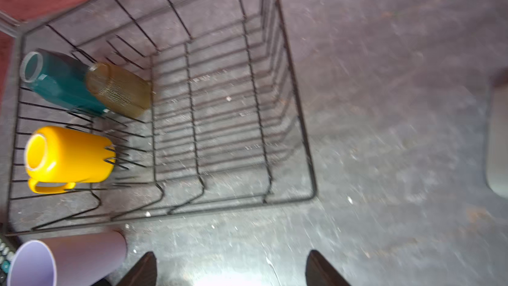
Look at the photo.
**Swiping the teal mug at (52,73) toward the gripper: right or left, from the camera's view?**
right

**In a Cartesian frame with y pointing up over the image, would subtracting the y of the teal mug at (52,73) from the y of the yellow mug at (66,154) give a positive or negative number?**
negative

